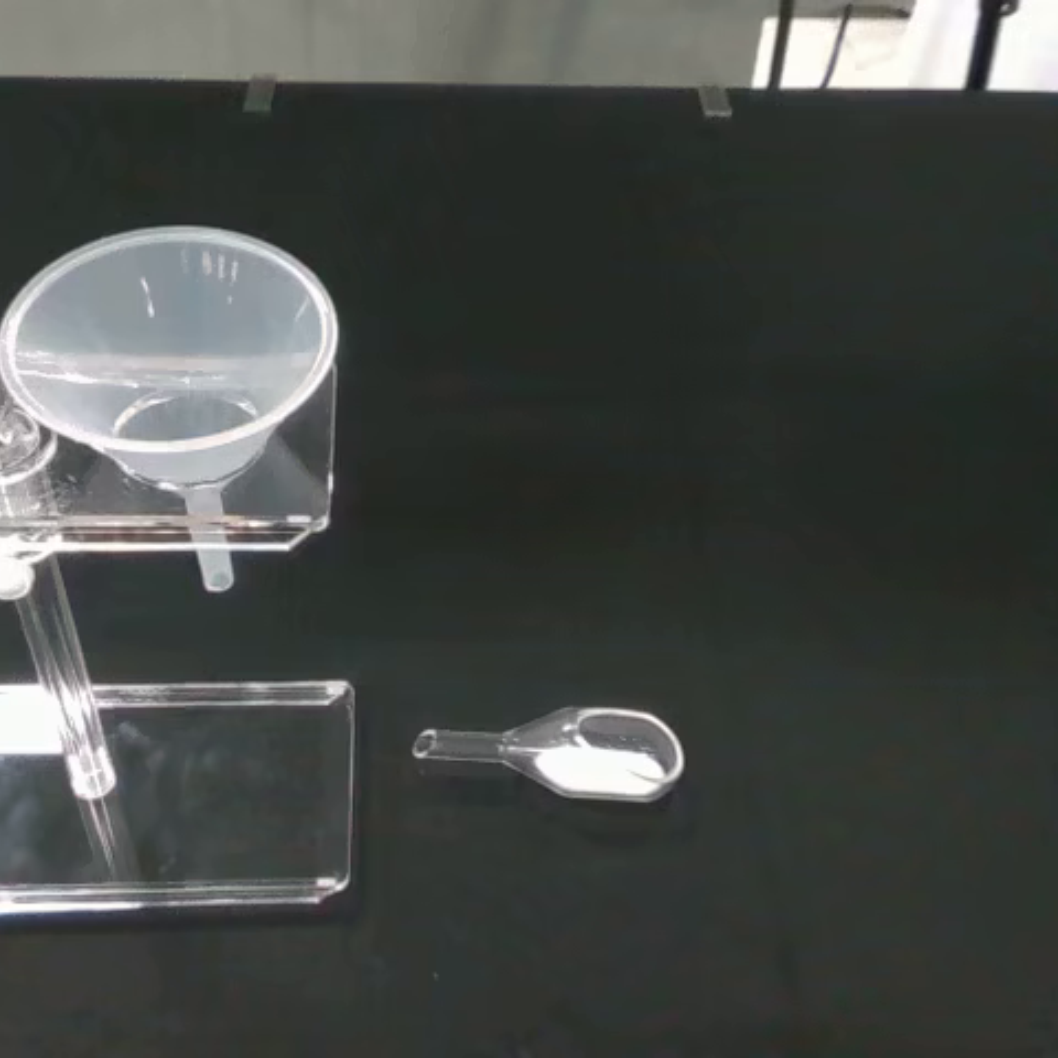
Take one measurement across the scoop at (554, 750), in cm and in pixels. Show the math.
Real span ≈ 10.7 cm
Edge pixels: (415, 742), (684, 759)
Apparent span = √((684 − 415)² + (759 − 742)²) = 270 px
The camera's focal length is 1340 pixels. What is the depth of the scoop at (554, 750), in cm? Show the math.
Depth = focal length × real span / apparent span = 1340 × 10.7 / 270 = 53.1 cm
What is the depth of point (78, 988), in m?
0.47
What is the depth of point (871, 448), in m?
0.69
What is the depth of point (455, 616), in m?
0.60
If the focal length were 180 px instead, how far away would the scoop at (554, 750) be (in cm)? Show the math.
Depth = focal length × real span / apparent span = 180 × 10.7 / 270 = 7.1 cm
